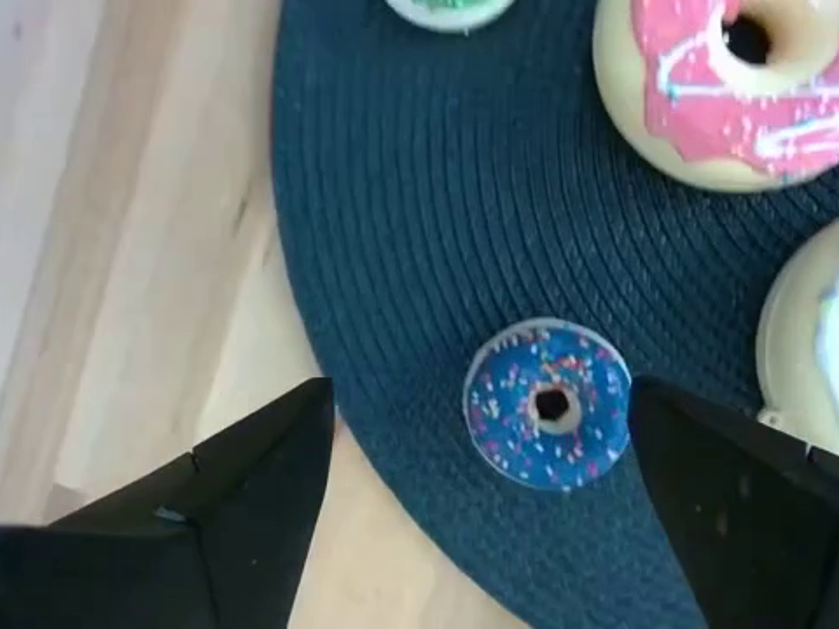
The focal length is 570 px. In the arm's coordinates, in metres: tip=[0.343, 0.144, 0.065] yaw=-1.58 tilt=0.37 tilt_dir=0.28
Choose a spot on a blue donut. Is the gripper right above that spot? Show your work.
Blue donut: at (547, 402)
Spot straight below the gripper: (497, 377)
Error right in the image ≈ 0.015 m
Error up in the image ≈ -0.009 m
Image right, in the arm's axes = (cos(yaw), sin(yaw)) = (cos(-1.58), sin(-1.58)) = (-0.009, -1.000)
Image up, in the arm's axes = (-sin(yaw), cos(yaw)) = (1.000, -0.009)
Move = error right · image right + error up · image up = 0.015 · (-0.009, -1.000) + (-0.009) · (1.000, -0.009) = (-0.009, -0.015) m
Goal = tip + move = (0.343, 0.144) + (-0.009, -0.015) = (0.334, 0.129) m
Length of the move = √((-0.009)² + (-0.015)²) = 0.017 m
Lined up (within 0.02 m)? 0.017 < 0.02, so yes
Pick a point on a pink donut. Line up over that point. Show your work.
Pink donut: at (759, 79)
Spot straight below the gripper: (497, 377)
Error right in the image ≈ 0.068 m
Error up in the image ≈ 0.079 m
Image right, in the arm's axes = (cos(yaw), sin(yaw)) = (cos(-1.58), sin(-1.58)) = (-0.009, -1.000)
Image up, in the arm's axes = (-sin(yaw), cos(yaw)) = (1.000, -0.009)
Move = error right · image right + error up · image up = 0.068 · (-0.009, -1.000) + 0.079 · (1.000, -0.009) = (0.078, -0.069) m
Goal = tip + move = (0.343, 0.144) + (0.078, -0.069) = (0.421, 0.075) m
Length of the move = √(0.078² + (-0.069)²) = 0.104 m
Lined up before the move (within 0.02 m)? 0.104 ≥ 0.02, so no
